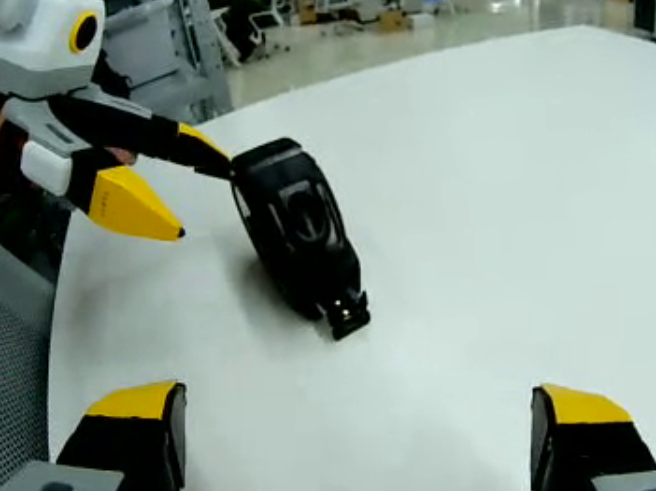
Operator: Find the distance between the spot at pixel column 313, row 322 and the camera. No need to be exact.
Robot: 24 centimeters
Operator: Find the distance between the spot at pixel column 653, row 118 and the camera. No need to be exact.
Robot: 33 centimeters
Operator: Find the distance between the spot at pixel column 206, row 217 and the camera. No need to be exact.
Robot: 35 centimeters
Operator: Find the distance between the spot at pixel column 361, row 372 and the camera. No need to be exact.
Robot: 20 centimeters
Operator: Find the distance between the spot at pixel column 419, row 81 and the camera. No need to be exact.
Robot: 54 centimeters
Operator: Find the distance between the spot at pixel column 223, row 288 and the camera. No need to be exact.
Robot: 27 centimeters
